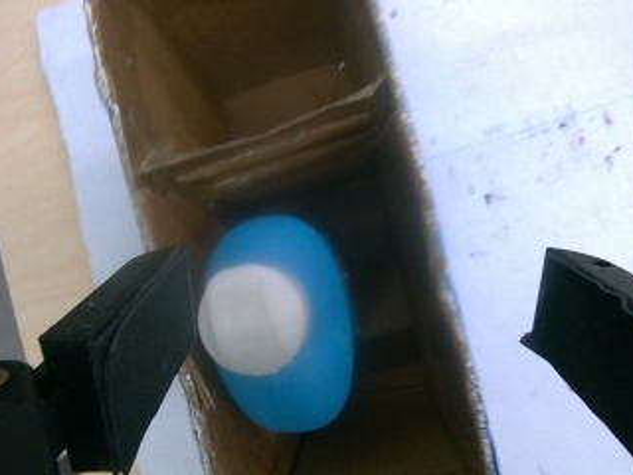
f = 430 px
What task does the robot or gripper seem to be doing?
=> It seems to be picking an item out of a cardboard box or placing it in there.
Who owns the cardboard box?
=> Can't tell from the photo.
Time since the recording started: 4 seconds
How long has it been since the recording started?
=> It has been 4 seconds since the recording started.
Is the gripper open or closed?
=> It is open.
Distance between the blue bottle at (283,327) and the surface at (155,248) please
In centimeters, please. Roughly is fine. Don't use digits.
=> Six centimetres.
